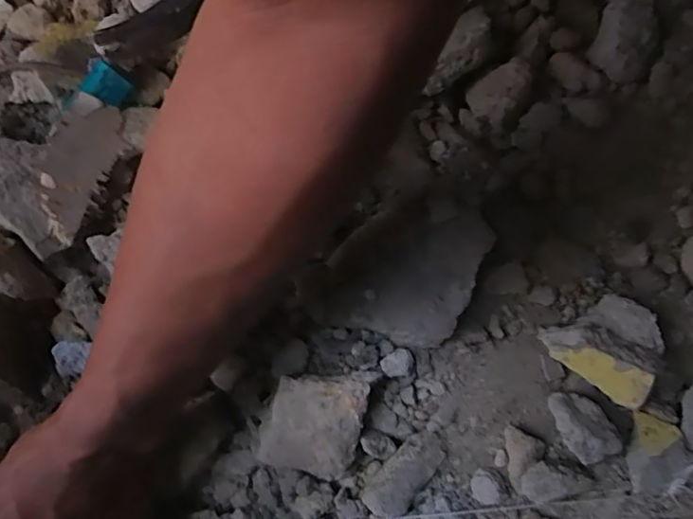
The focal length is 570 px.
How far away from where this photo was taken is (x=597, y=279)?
0.350 metres

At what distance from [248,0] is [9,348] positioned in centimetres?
27.9

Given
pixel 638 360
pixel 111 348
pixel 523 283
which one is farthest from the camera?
pixel 523 283

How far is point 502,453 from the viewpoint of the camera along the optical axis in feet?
1.084

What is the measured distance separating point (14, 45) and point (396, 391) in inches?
12.85

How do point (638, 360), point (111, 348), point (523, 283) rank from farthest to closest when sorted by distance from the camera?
point (523, 283) > point (638, 360) > point (111, 348)

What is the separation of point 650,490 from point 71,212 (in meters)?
0.368

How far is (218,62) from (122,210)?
0.651 ft

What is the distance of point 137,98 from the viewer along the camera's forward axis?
0.360 m

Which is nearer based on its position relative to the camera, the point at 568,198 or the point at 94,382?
the point at 94,382

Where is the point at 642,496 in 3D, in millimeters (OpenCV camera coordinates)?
(168, 135, 327)

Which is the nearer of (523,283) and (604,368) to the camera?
(604,368)

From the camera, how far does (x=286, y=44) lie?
175 millimetres

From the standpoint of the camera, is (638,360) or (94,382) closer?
(94,382)

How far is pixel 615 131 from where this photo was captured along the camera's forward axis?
14.71 inches

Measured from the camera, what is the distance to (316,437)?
31.7cm

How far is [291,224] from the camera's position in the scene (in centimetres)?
19.8

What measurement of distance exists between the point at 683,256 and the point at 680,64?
0.422ft

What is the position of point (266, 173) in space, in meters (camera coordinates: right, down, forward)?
(-0.026, -0.028, 0.189)

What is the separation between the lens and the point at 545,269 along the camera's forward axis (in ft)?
1.152

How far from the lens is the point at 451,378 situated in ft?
1.106

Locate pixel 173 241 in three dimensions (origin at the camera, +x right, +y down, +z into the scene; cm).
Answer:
(-6.6, -0.7, 21.7)

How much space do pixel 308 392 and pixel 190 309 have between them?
11.1 centimetres
